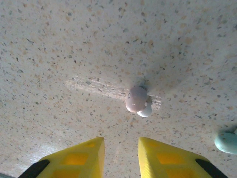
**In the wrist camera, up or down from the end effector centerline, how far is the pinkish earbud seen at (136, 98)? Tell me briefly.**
1.6 centimetres up in the tool frame.

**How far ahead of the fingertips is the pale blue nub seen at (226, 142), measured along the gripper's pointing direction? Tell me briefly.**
Around 1.4 centimetres to go.

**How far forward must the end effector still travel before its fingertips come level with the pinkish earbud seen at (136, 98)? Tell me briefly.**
3.1 centimetres from the fingertips.

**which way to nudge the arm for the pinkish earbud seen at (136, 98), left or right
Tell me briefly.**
Right, that's it.

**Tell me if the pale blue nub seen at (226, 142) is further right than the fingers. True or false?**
True.

